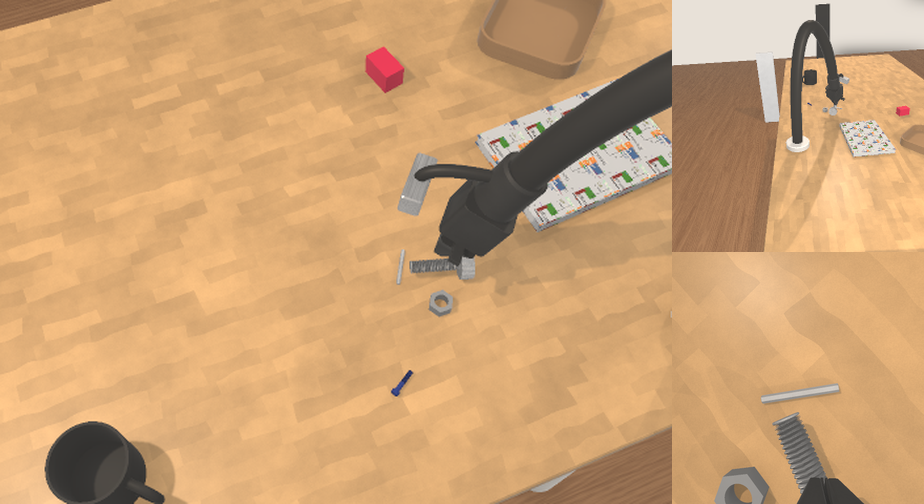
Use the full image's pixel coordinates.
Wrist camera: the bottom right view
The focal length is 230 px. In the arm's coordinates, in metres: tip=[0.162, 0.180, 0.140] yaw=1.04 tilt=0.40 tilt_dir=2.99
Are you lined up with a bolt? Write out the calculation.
Bolt: at (799, 450)
Going straight down, the gripper lands at: (824, 460)
Error right in the image ≈ -0.012 m
Error up in the image ≈ 0.011 m
Image right, in the arm's axes = (cos(yaw), sin(yaw)) = (cos(1.04), sin(1.04)) = (0.506, 0.862)
Image up, in the arm's axes = (-sin(yaw), cos(yaw)) = (-0.862, 0.506)
Move = error right × image right + error up × image up = -0.012 × (0.506, 0.862) + 0.011 × (-0.862, 0.506) = (-0.016, -0.005) m
Target = tip + move = (0.162, 0.180) + (-0.016, -0.005) = (0.146, 0.175) m
Length of the move = √((-0.016)² + (-0.005)²) = 0.017 m
Lined up (within 0.02 m)? 0.017 < 0.02, so yes
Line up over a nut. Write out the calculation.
Nut: at (744, 479)
Going straight down, the gripper lands at: (824, 460)
Error right in the image ≈ -0.043 m
Error up in the image ≈ -0.009 m
Image right, in the arm's axes = (cos(yaw), sin(yaw)) = (cos(1.04), sin(1.04)) = (0.506, 0.862)
Image up, in the arm's axes = (-sin(yaw), cos(yaw)) = (-0.862, 0.506)
Move = error right × image right + error up × image up = -0.043 × (0.506, 0.862) + (-0.009) × (-0.862, 0.506) = (-0.014, -0.042) m
Target = tip + move = (0.162, 0.180) + (-0.014, -0.042) = (0.148, 0.138) m
Length of the move = √((-0.014)² + (-0.042)²) = 0.044 m
Already lined up (within 0.02 m)? 0.044 ≥ 0.02, so no
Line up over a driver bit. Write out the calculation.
Driver bit: at (800, 393)
Going straight down, the gripper lands at: (824, 460)
Error right in the image ≈ -0.014 m
Error up in the image ≈ 0.039 m
Image right, in the arm's axes = (cos(yaw), sin(yaw)) = (cos(1.04), sin(1.04)) = (0.506, 0.862)
Image up, in the arm's axes = (-sin(yaw), cos(yaw)) = (-0.862, 0.506)
Move = error right × image right + error up × image up = -0.014 × (0.506, 0.862) + 0.039 × (-0.862, 0.506) = (-0.041, 0.008) m
Target = tip + move = (0.162, 0.180) + (-0.041, 0.008) = (0.121, 0.188) m
Length of the move = √((-0.041)² + 0.008²) = 0.042 m
Already lined up (within 0.02 m)? 0.042 ≥ 0.02, so no
